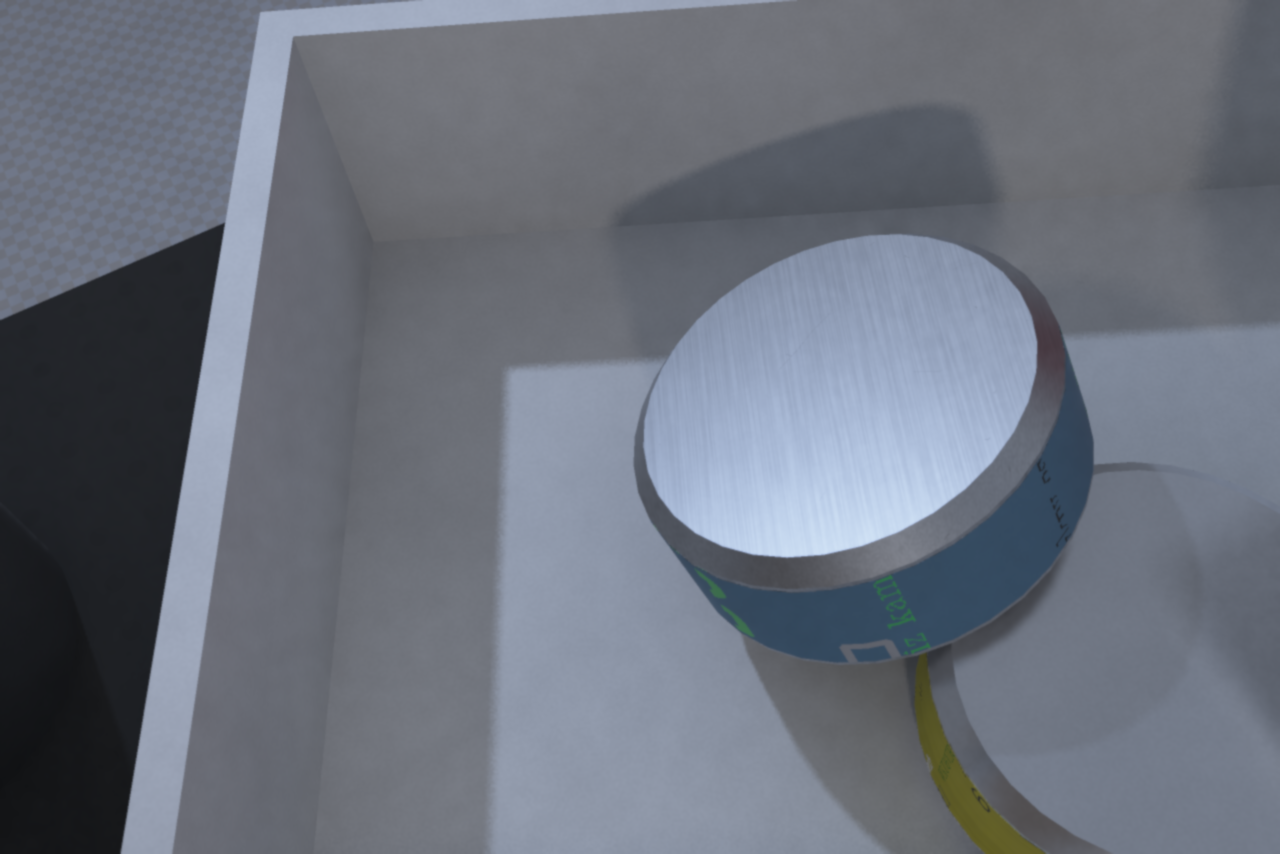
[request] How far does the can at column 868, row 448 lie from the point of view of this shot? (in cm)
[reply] 25.2 cm
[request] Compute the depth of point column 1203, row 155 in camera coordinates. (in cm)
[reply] 34.3 cm
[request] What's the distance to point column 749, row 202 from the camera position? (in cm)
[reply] 35.5 cm
